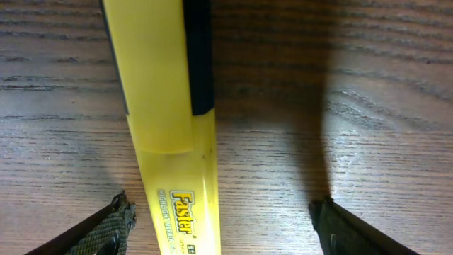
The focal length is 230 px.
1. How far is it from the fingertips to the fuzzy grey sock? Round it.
Not in the image
